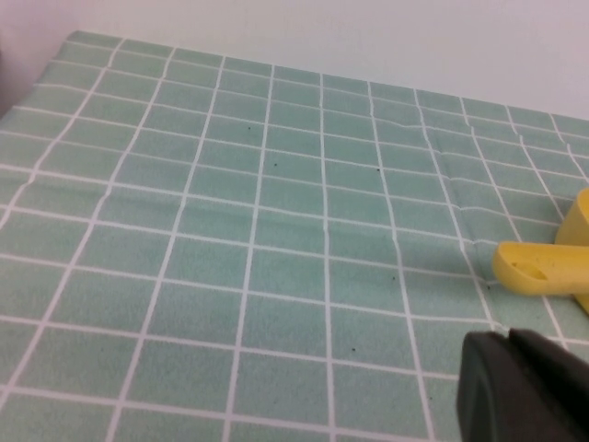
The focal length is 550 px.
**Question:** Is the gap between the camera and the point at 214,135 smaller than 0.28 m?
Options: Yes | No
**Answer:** No

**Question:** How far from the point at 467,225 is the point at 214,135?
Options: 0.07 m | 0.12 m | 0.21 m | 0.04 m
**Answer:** 0.21 m

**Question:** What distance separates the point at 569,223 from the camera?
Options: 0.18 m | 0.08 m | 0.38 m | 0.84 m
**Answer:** 0.38 m

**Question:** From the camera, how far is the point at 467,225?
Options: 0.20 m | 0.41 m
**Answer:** 0.41 m

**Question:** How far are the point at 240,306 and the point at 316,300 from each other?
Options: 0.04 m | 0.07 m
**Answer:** 0.04 m

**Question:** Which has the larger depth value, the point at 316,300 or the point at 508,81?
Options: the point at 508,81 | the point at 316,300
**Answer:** the point at 508,81

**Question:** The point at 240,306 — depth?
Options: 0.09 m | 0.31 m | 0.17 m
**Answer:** 0.31 m

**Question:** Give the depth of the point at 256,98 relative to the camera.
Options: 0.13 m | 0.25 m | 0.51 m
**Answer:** 0.51 m

